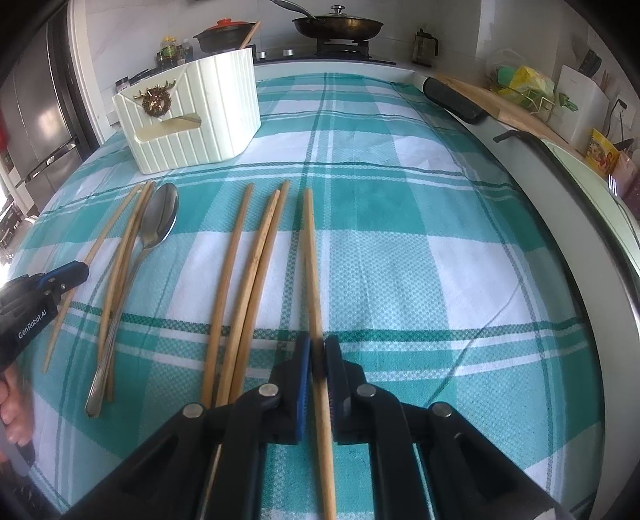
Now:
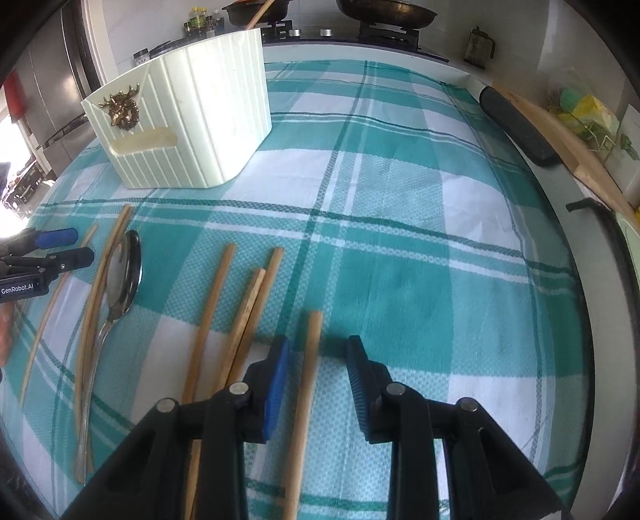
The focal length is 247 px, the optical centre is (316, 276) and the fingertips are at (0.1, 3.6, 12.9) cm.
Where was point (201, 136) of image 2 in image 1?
[220, 119]
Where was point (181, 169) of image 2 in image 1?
[200, 147]
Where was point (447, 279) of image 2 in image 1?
[407, 188]
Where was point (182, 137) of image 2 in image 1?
[206, 119]
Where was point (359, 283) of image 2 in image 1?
[346, 193]
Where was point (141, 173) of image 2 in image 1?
[161, 156]
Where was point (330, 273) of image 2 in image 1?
[325, 190]
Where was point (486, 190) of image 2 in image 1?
[429, 143]
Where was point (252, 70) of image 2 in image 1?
[249, 77]
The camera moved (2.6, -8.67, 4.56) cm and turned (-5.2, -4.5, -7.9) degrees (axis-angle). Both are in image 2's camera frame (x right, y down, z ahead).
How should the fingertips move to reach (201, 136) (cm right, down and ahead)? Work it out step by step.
Match in image 1: (220, 119)
Lens distortion: large, but it has little effect on this depth
Without the rotation = (220, 119) rotated by (5.2, 4.5, 7.9) degrees = (261, 79)
Disparity in x = 261 - 201 = 60 px
Pixels from centre = 261 - 316 = -55 px
Depth = (focal length × move right - pixels from centre × move ahead) / disparity = (247 × 2.6 - (-55) × 4.56) / 60 = (642.2 - (-250.8)) / 60 = 893 / 60 = 14.9 cm
Right of the camera ≈ -8.7 cm
Down from the camera ≈ -10.6 cm
From the fingertips = (right, down, depth) - fingertips = (-8.7, -10.6, 14.9) - (0.1, 3.6, 12.9) = (-8.8, -14.2, 2.0) cm
Would closing now pinch that exact spot? no
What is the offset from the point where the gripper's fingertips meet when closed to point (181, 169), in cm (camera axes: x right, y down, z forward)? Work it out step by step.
Match in image 1: (200, 147)
Lens distortion: too large to triangulate
Estimated depth ≈ 16.9 cm
Right of the camera ≈ -11.2 cm
Down from the camera ≈ -9.0 cm
From the fingertips = (right, down, depth) - fingertips = (-11.2, -9.0, 16.9) - (0.1, 3.6, 12.9) = (-11.3, -12.6, 4.0) cm
Would closing now pinch that exact spot? no
